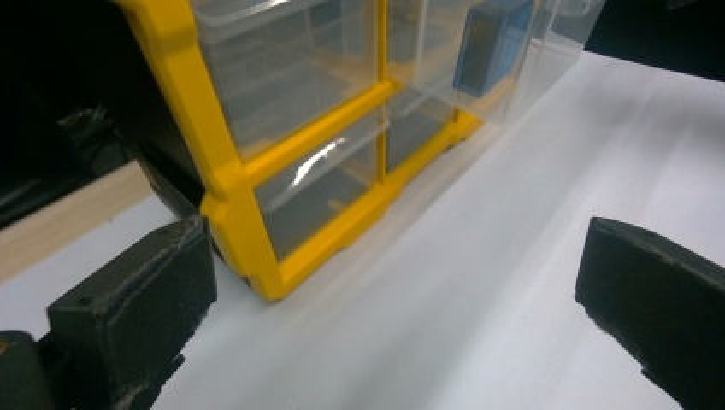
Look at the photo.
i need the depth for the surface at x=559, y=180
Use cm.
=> 36.0 centimeters
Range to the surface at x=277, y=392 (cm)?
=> 23.6 centimeters
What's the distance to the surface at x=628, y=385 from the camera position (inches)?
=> 9.1 inches
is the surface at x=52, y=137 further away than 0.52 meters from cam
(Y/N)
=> Y
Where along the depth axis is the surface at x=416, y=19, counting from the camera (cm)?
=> 21.4 centimeters
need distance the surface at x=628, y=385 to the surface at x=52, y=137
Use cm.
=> 141.5 centimeters
